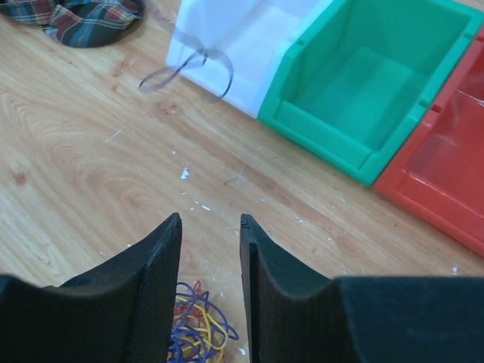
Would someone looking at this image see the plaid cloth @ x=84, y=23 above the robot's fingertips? Yes.
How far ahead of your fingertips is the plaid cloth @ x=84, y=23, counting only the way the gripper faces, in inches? I'd say 12.8 inches.
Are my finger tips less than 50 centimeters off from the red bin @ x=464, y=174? yes
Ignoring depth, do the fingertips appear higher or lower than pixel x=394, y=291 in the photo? The fingertips are higher in the photo.
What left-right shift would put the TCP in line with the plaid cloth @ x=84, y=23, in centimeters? Something like 17.0 centimeters to the left.
